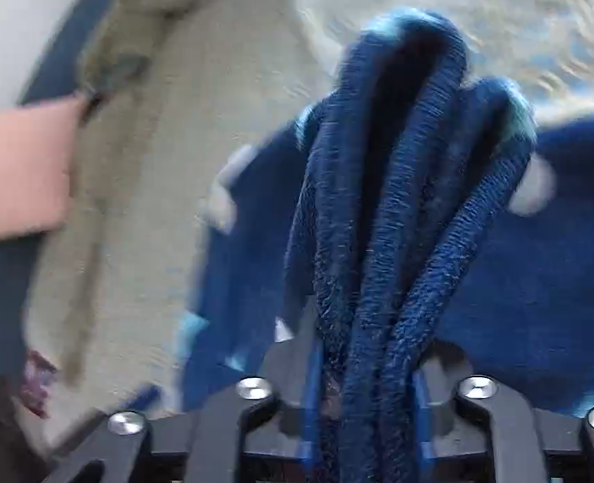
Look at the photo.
Which is farther away in this picture, the spot at pixel (x=219, y=12) or the spot at pixel (x=103, y=6)?
The more distant is the spot at pixel (x=103, y=6).

Which is farther away in this picture, the spot at pixel (x=323, y=329) or the spot at pixel (x=72, y=316)?
The more distant is the spot at pixel (x=72, y=316).

Which is farther away in this picture, the spot at pixel (x=407, y=329) or the spot at pixel (x=200, y=170)?
The more distant is the spot at pixel (x=200, y=170).

